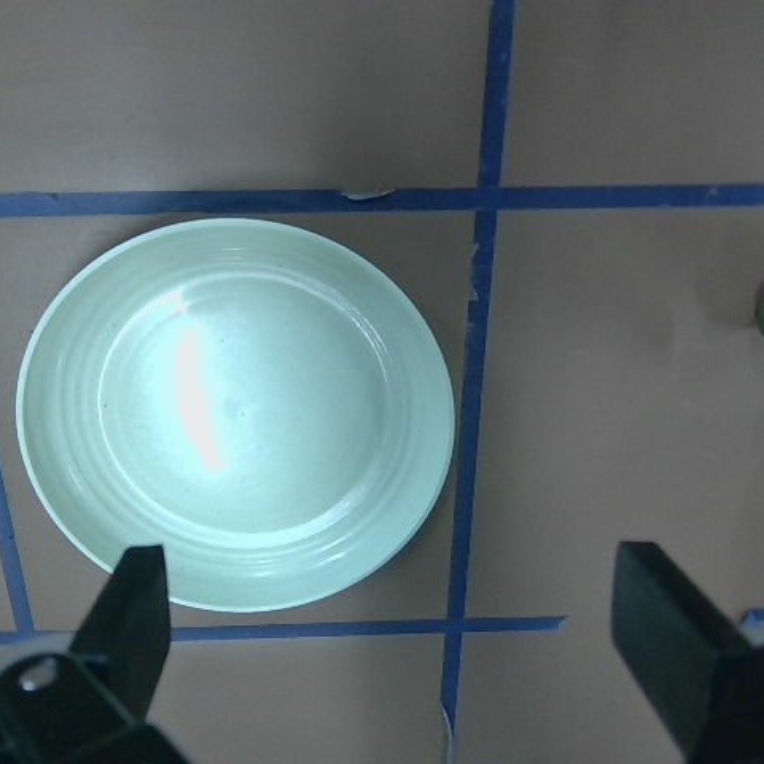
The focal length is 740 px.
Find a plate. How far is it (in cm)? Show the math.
Position in the image: (236, 398)
Edge pixels: (16, 414), (452, 414)
Size in pixels = 452 - 16 = 436 px
Physical size: about 19.5 cm
Depth = focal length * physical size / size in pixels = 740 * 19.5 / 436 = 33.1 cm
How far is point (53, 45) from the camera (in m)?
0.295
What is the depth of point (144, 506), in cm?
36.9
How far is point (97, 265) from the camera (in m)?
0.304
